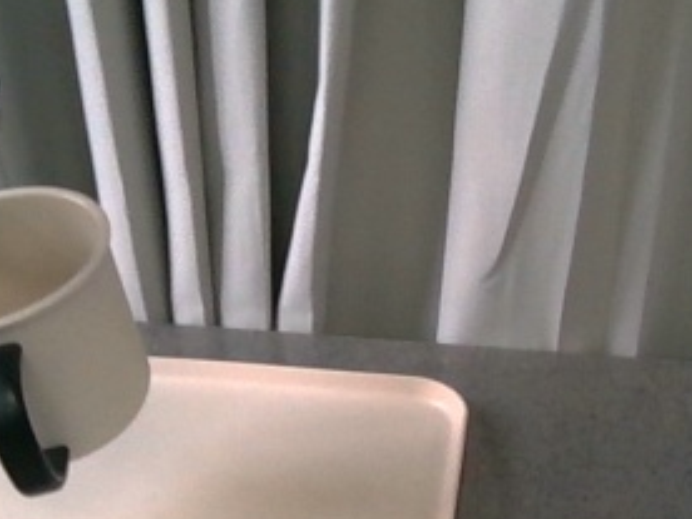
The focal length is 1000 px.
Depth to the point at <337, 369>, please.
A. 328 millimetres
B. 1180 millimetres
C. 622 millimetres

C

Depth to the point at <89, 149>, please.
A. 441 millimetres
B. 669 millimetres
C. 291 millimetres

B

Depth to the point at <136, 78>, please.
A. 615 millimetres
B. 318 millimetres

A

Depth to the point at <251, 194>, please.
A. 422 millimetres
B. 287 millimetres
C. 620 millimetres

C

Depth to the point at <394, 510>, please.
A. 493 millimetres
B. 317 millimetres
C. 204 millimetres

A

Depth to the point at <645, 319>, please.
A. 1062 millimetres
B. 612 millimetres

B

